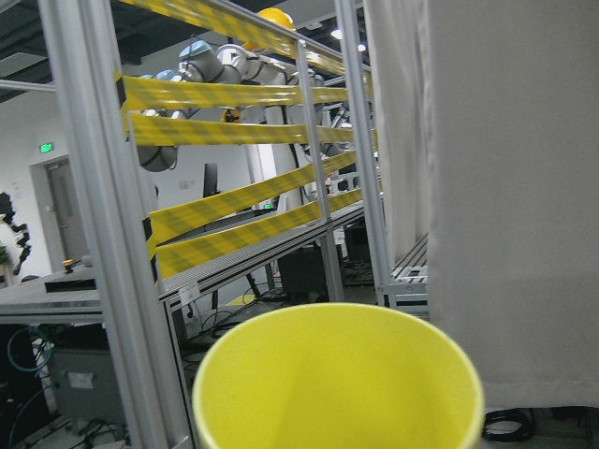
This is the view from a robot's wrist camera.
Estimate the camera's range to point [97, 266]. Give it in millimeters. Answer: Looks like 323 mm.
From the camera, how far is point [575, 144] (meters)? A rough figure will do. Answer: Around 0.71 m.
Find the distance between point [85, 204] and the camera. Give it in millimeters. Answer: Looks like 315 mm.
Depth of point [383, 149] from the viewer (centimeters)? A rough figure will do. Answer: Roughly 107 cm from the viewpoint.
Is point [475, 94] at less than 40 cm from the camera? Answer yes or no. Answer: No
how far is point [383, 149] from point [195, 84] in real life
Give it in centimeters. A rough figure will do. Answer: They're about 73 cm apart.
